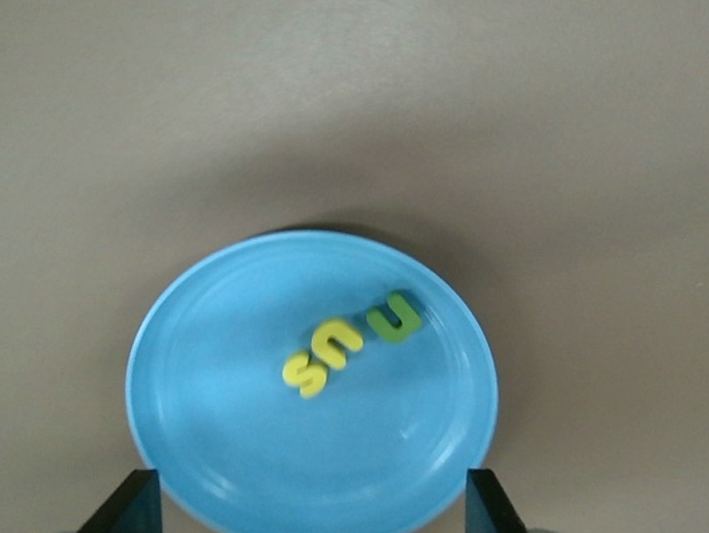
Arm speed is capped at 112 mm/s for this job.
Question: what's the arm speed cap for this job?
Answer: The cap is 112 mm/s.

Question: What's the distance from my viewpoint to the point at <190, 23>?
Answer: About 238 mm

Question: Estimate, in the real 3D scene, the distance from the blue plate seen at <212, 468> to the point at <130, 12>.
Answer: About 240 mm

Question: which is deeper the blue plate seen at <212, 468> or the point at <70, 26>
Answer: The blue plate seen at <212, 468>

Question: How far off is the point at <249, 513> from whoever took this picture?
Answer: About 302 mm

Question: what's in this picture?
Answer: A blue plate holding a few colorful letter-shaped pieces, seen from above with a gripper at the bottom edge.

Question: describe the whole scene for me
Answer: A round blue plate sits on a plain grayish-beige surface with three letter-shaped pieces on it, two yellow and one green. The pieces run in a diagonal line across the plate. Dark gripper fingertips show at the bottom edge of the photo.

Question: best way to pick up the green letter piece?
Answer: Pinch it gently by its sides

